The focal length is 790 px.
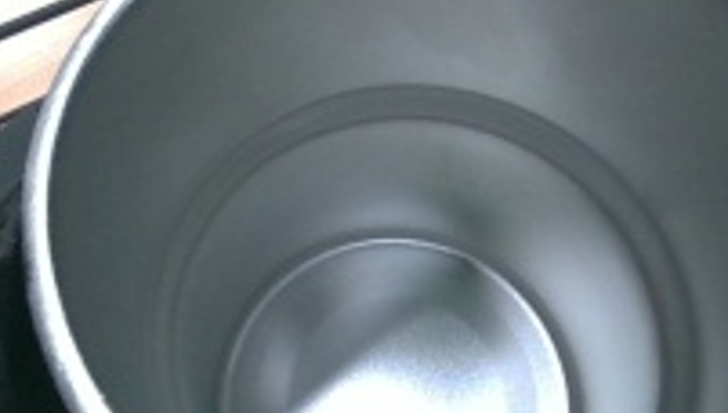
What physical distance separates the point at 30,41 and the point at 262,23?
0.304 metres

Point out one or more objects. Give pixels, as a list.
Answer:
- steel cup (458, 230)

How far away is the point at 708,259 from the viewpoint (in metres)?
0.089

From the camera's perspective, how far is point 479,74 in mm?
102

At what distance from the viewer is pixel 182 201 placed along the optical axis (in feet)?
0.300

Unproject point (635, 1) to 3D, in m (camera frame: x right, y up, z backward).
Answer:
(0.030, 0.023, -0.085)

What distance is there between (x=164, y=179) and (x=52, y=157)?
0.076 feet

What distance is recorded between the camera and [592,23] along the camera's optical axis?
9.0 centimetres

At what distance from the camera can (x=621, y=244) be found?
0.104m

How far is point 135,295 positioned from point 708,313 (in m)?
0.063

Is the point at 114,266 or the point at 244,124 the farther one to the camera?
the point at 244,124

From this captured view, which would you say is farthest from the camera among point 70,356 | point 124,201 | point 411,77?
point 411,77

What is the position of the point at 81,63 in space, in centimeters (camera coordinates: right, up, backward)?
(-2.4, 1.2, -6.7)

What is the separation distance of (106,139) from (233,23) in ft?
0.067

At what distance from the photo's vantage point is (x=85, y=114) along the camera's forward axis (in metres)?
0.068

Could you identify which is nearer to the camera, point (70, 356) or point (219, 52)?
point (70, 356)

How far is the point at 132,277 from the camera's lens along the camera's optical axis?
0.080 m

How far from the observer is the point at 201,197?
0.095 m
